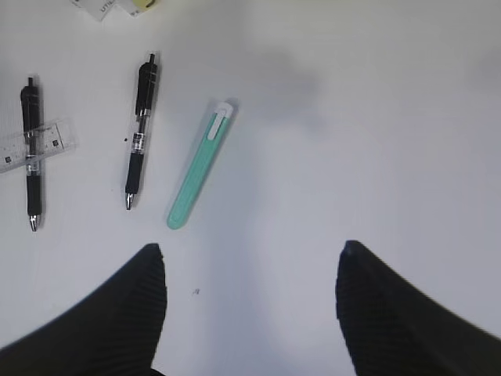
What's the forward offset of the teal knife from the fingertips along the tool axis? around 22.4 cm
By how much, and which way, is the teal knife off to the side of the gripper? left 4.0 cm
